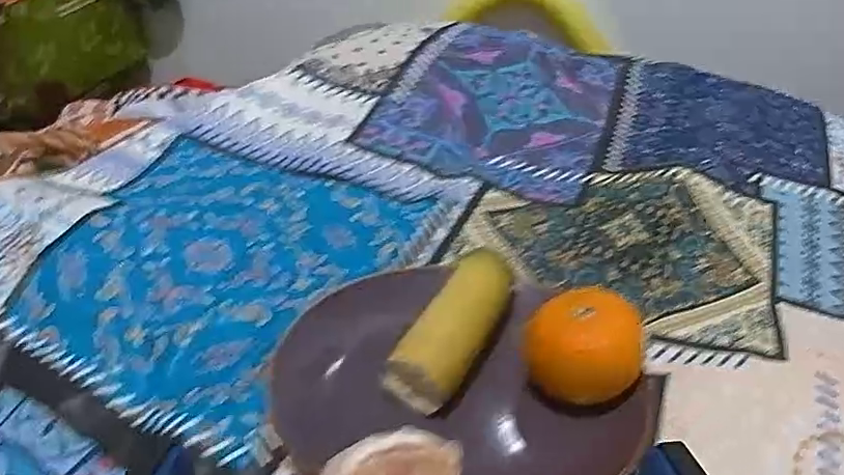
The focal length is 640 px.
<question>Which side of the image centre is crowded by the orange at column 584, row 341, left or right?</question>
<answer>Right.</answer>
<question>Hit the orange at column 584, row 341 from its left side, as seen in the image: would it move toward the picture's middle?</question>
<answer>No.</answer>
